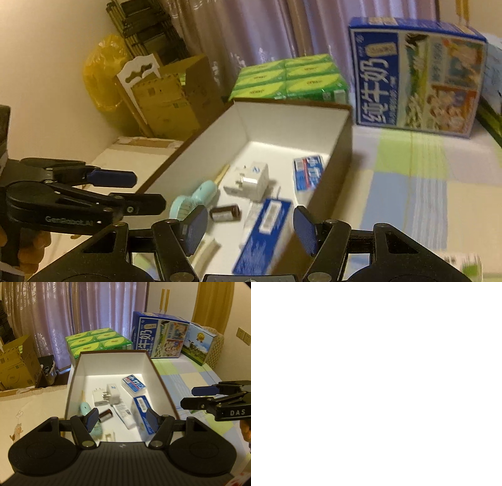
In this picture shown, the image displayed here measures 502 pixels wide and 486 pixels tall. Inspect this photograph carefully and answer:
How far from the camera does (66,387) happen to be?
775mm

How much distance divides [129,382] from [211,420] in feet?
1.185

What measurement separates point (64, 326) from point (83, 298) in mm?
428

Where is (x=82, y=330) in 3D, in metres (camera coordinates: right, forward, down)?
(-0.490, 1.268, -0.625)

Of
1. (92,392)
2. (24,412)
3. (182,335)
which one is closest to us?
(92,392)

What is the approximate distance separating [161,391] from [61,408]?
61.0 cm

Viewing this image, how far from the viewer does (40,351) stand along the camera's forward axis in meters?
1.277

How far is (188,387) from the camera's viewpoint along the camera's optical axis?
1.519 feet

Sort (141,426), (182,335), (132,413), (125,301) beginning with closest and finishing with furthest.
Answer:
(141,426) → (132,413) → (182,335) → (125,301)

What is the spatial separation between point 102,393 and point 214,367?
3.659 ft

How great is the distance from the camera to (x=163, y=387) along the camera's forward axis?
30.0 cm

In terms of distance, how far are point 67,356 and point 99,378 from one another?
1274mm

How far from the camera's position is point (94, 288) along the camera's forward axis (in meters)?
0.972

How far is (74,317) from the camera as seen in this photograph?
1.092m

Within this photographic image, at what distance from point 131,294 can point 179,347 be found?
3.274ft

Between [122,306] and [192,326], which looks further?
[122,306]

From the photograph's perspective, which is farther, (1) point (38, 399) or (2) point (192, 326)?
(1) point (38, 399)

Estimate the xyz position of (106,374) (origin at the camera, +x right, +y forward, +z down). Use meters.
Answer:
(-0.069, 0.479, -0.033)

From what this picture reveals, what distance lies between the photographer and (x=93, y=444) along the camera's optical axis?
60 millimetres

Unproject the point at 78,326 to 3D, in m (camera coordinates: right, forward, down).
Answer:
(-0.508, 1.175, -0.639)

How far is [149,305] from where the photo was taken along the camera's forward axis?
1133 mm

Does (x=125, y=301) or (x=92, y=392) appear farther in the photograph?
(x=125, y=301)

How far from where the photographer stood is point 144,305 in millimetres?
1205
